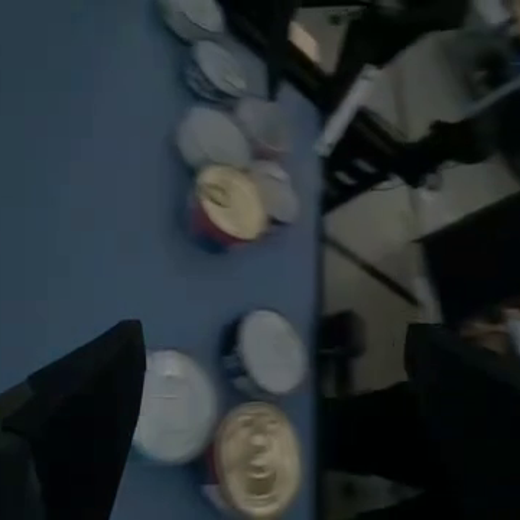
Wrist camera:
> Range to the can at column 250, row 486? Roughly is fine. Answer in a sentence.
The camera is 35 cm from the can at column 250, row 486.
> Which one, up or down in the camera frame, makes the tool point straight at the can at column 250, row 486? Tell me briefly.
In the picture, down.
